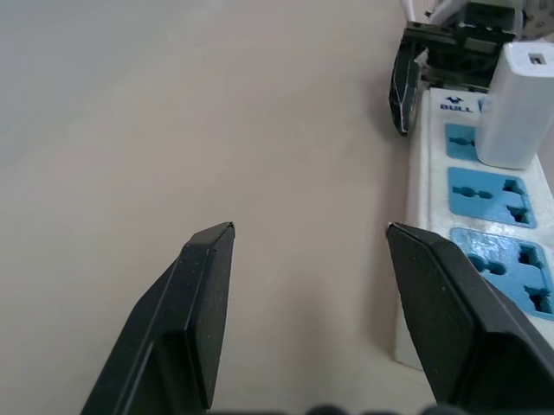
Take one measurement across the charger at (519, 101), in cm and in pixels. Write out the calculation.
Real size ≈ 5.6 cm
Edges: (507, 167), (531, 42)
Size in pixels = √((531 - 507)² + (167 - 42)²) = 127 px
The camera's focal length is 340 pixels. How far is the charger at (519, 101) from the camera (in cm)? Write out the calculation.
Distance = focal length × real size / size in pixels = 340 × 5.6 / 127 = 15.0 cm
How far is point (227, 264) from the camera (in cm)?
9.4
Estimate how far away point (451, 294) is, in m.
0.066
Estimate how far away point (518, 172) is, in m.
0.166
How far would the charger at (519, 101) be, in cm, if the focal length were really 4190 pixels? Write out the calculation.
Distance = focal length × real size / size in pixels = 4190 × 5.6 / 127 = 184.8 cm
